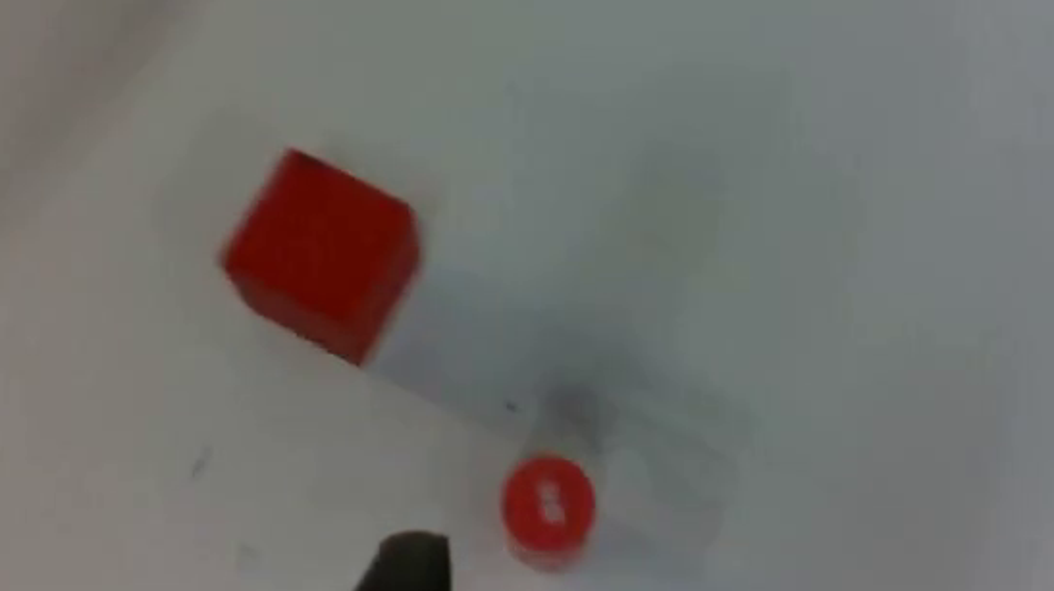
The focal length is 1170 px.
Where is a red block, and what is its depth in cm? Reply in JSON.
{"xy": [320, 256], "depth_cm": 39.2}
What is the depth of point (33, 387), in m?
0.428
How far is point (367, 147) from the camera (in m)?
0.460
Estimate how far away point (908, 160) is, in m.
0.456
